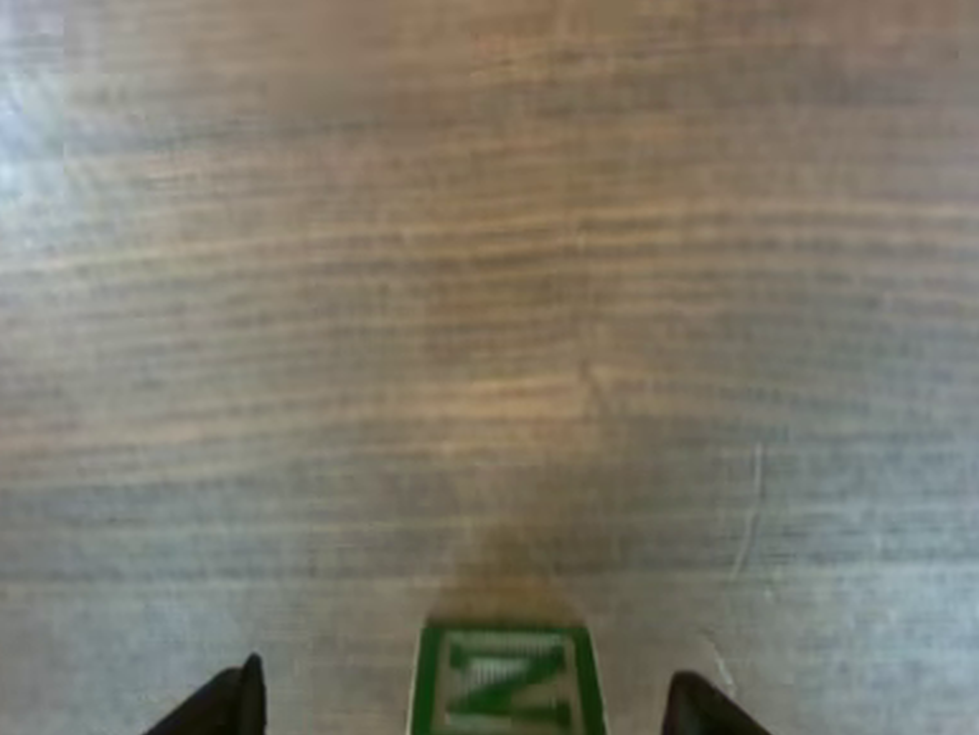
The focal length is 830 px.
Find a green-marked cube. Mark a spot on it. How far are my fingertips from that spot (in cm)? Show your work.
Where the fingertips would meet: pixel (460, 711), depth ≈ 9.5 cm
Green-marked cube: pixel (507, 685), depth ≈ 12.7 cm
Forward = object depth - fingertip depth = 12.7 - 9.5 = 3.2 cm
Right of the fingertips ≈ 0.7 cm
Down from the fingertips ≈ 0.8 cm
Straight-line distance = √(forward² + right² + down²) = √(3.2² + 0.7² + 0.8²) = 3.4 cm
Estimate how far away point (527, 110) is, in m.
0.111
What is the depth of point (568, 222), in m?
0.117
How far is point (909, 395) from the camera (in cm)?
12.5
